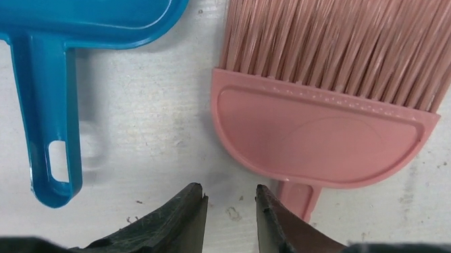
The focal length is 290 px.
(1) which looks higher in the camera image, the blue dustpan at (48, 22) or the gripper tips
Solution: The blue dustpan at (48, 22) is higher in the camera image.
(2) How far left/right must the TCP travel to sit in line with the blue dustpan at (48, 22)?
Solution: Maybe 0.082 m to the left.
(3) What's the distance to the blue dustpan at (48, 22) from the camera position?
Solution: Depth: 0.131 m.
